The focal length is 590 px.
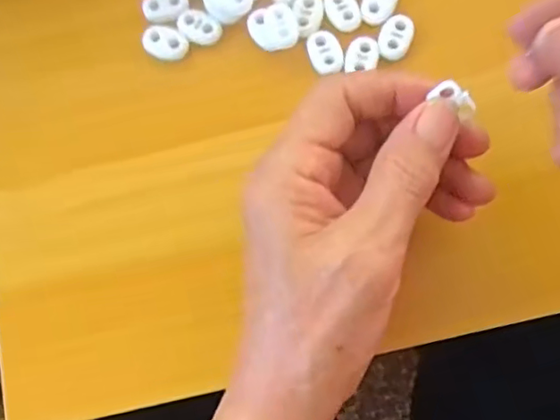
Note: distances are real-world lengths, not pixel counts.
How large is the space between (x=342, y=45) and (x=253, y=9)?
4.7 centimetres

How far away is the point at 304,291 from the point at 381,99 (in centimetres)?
7.4

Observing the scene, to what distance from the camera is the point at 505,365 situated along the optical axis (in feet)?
1.306

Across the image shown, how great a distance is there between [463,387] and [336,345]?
25.3cm

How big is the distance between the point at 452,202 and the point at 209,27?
146 millimetres

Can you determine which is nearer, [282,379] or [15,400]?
[282,379]

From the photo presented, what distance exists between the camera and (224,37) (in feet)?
0.965

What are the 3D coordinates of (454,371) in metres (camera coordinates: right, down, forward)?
(0.124, 0.114, 0.414)

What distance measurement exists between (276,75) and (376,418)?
22.86 inches

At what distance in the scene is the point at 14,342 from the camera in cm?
27.0

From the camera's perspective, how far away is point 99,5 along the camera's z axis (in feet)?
0.976

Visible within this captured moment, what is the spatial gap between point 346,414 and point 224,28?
23.29 inches

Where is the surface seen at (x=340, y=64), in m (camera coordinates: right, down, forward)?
(0.029, -0.069, 0.283)

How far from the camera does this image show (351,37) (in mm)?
286

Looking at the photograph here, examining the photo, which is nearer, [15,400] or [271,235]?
[271,235]

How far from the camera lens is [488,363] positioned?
40.4 centimetres

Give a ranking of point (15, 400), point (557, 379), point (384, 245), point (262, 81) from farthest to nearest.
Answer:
point (557, 379), point (262, 81), point (15, 400), point (384, 245)

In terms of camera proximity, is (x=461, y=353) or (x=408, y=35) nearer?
(x=408, y=35)

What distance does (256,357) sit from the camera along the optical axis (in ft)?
0.685

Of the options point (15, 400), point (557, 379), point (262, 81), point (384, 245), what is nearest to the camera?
point (384, 245)

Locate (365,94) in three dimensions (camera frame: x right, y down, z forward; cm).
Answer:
(3.1, -4.1, 21.0)

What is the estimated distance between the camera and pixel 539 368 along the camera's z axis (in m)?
0.386

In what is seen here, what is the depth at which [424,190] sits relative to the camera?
201mm
